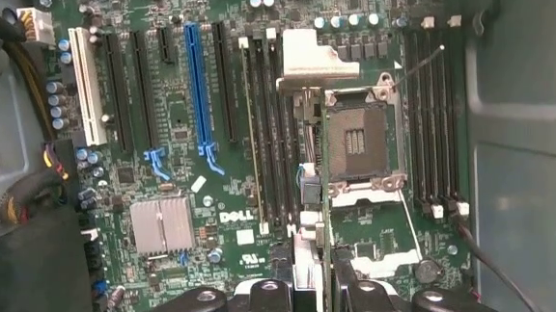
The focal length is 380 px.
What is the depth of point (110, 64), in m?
0.28
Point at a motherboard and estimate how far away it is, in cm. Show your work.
Position in the image: (236, 101)
Opposite edges: (77, 165), (465, 101)
Apparent span = √((465 − 77)² + (165 − 101)²) = 393 px
Physical span ≈ 30.4 cm
Depth = focal length × physical span / apparent span = 380 × 30.4 / 393 = 29.4 cm
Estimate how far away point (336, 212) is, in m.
0.31
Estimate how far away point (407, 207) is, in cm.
30.9
